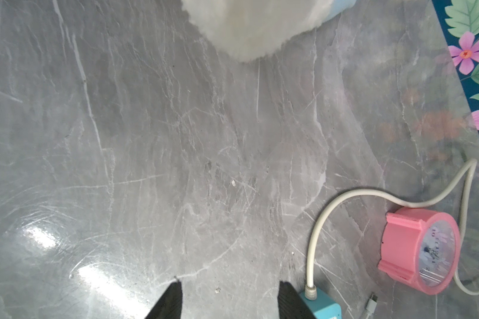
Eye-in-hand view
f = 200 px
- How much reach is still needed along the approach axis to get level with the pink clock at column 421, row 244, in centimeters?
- 13.5 cm
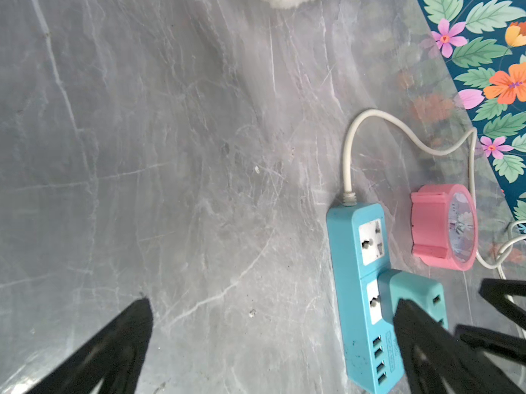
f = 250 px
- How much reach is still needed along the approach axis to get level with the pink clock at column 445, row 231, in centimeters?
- 17.4 cm
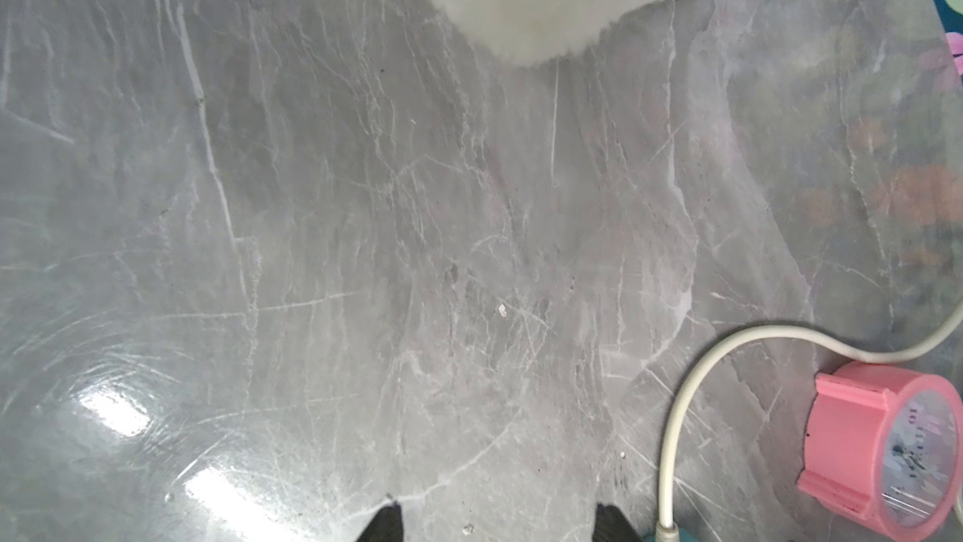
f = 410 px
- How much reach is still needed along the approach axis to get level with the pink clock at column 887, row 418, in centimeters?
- 12.5 cm
